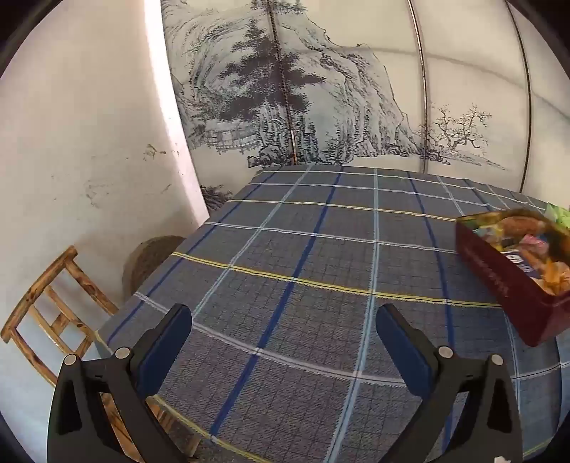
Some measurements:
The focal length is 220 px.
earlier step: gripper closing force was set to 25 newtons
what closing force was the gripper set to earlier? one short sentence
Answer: it was set to 25 newtons.
I want to know how far the spot at pixel (320, 361) is from the camera.
Answer: 0.195 m
Depth estimate for the spot at (150, 256), please.
Answer: 0.794 m
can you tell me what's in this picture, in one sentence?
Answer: a robot gripper is over a table with a checked cloth, with a dark red box of colourful items on the right and a wall decorated with a landscape drawing behind.
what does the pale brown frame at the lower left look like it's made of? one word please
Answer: bamboo
If I'm looking through this camera, how far away is the painted landscape screen at (321, 89)?
Answer: 0.618 m
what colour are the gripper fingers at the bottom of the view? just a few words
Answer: black or dark grey
Say the depth of the plaid tablecloth at (285, 267).
Answer: 0.317 m
